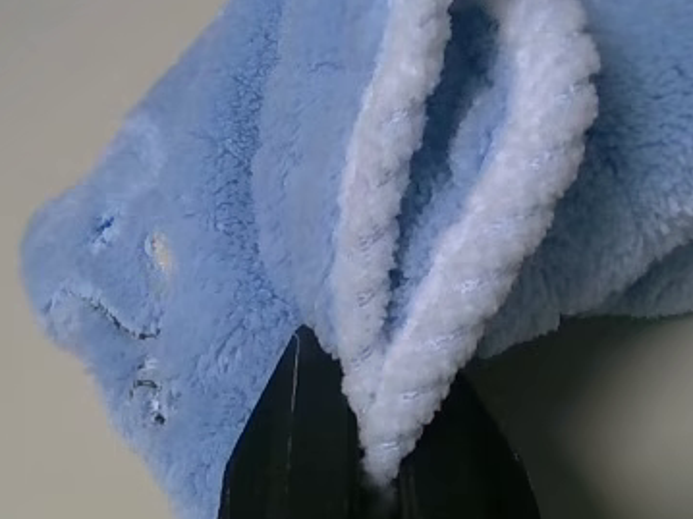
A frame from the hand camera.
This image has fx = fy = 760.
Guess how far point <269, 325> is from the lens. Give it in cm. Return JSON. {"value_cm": 12.0}
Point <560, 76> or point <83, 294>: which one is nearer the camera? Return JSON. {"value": "point <560, 76>"}
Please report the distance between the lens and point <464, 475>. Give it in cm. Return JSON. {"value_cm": 8.6}
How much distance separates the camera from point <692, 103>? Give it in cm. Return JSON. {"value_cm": 11.0}
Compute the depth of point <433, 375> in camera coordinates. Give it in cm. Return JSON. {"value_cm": 9.2}
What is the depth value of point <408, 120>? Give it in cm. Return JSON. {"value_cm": 9.3}
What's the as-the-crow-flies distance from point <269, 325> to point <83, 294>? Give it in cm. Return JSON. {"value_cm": 4.7}
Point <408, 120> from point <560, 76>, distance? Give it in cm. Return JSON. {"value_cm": 1.8}
